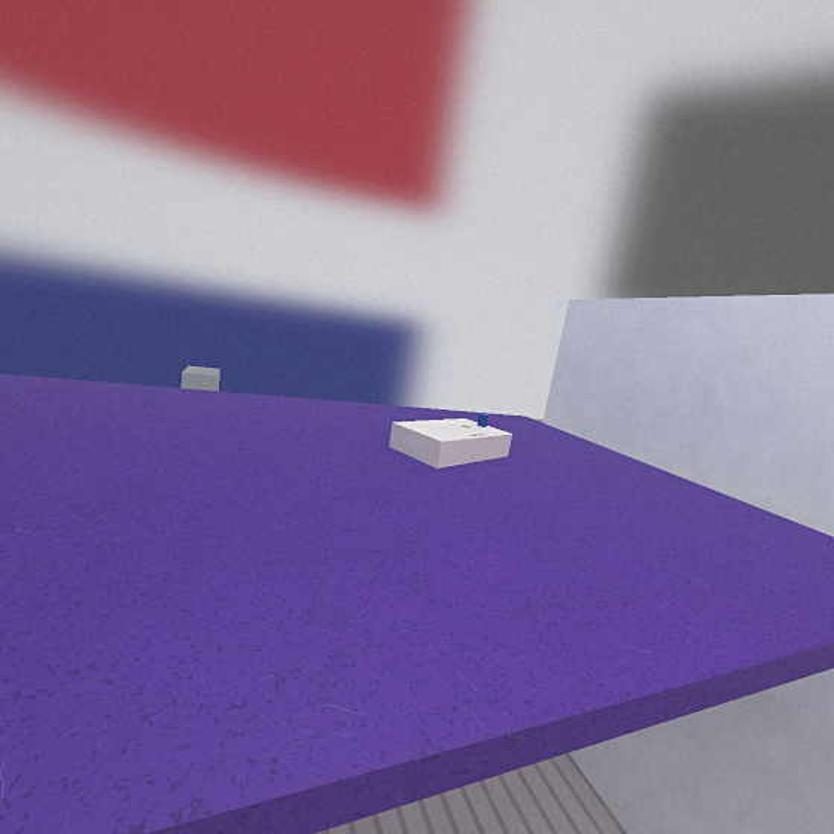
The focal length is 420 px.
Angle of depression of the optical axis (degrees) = 11
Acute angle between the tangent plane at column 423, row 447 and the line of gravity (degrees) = 0
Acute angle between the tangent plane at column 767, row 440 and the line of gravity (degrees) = 0
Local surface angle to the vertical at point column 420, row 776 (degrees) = 0
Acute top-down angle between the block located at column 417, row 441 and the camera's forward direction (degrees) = 44
